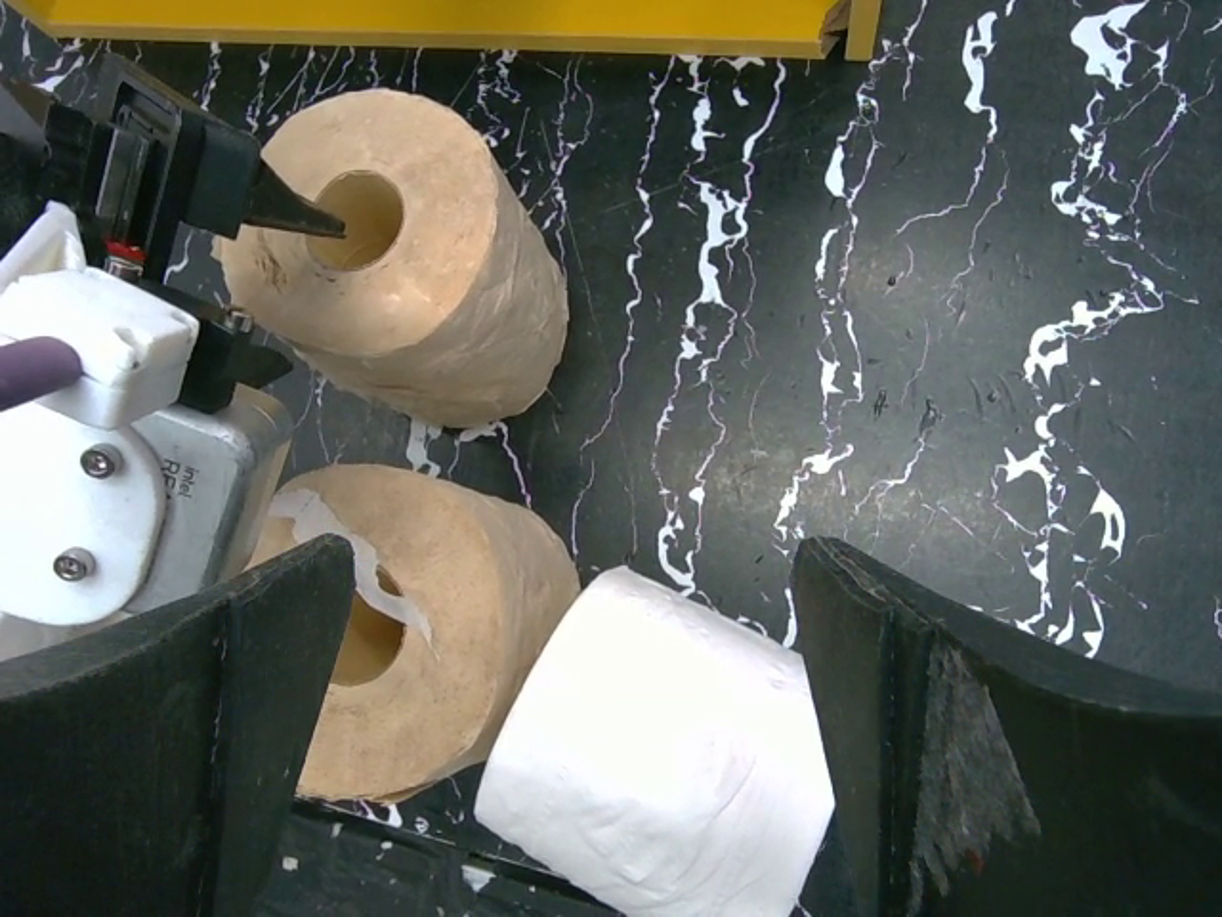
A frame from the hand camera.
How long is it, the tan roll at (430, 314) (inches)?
5.6 in.
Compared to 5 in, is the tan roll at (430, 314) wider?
No.
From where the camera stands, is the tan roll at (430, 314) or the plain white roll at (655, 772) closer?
The plain white roll.
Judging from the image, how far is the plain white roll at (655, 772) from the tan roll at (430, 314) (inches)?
6.7 in.
